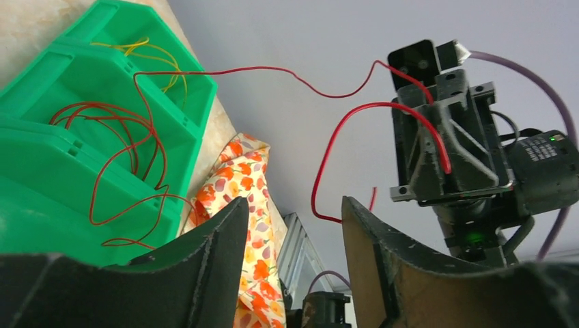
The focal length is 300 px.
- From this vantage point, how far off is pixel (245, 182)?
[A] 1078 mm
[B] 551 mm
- [B] 551 mm
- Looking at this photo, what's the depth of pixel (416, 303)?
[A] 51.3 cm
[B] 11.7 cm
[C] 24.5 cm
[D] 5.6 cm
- [D] 5.6 cm
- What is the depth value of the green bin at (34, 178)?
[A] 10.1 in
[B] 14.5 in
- [A] 10.1 in
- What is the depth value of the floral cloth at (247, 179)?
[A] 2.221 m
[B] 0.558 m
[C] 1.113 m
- [B] 0.558 m
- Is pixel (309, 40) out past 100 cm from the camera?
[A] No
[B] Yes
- [A] No
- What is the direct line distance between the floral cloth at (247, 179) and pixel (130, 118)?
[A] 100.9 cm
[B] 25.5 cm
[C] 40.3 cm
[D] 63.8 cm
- [B] 25.5 cm
